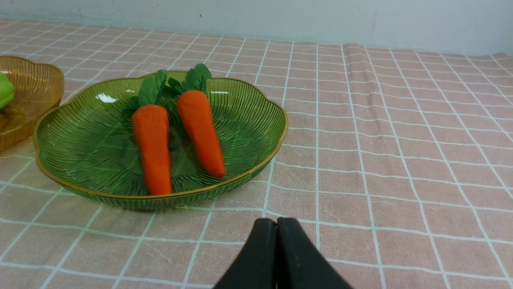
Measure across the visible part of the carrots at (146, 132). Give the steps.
Real span ~ 3.5 cm
Opposite edges: (133, 133), (168, 132)
Span in pixels = sqrt((168 - 133)**2 + (133 - 132)**2) = 35 px
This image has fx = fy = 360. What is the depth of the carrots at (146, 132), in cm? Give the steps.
Distance from the camera = focal length * real span / span in pixels = 360 * 3.5 / 35 = 36.0 cm
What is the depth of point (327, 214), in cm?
33.8
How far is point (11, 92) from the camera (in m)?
0.442
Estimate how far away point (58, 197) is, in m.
0.340
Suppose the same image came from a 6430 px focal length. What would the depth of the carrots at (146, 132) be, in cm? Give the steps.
Distance from the camera = focal length * real span / span in pixels = 6430 * 3.5 / 35 = 643.0 cm
